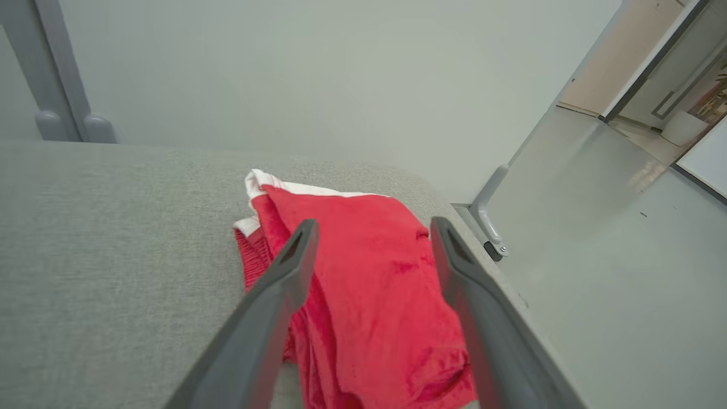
dist pixel (x=538, y=34) to pixel (x=245, y=328), in cm?
Answer: About 75.1cm.
Depth reading at pixel (x=67, y=313), in cm?
Answer: About 14.7cm.
Quick one: depth of pixel (x=117, y=99), in cm?
Answer: About 46.3cm.
Measure pixel (x=510, y=59) to pixel (x=171, y=24), straight line. I need it in cm.
Answer: About 64.3cm.
In this image, which is closer: pixel (x=219, y=124) or pixel (x=171, y=24)?
Answer: Pixel (x=171, y=24).
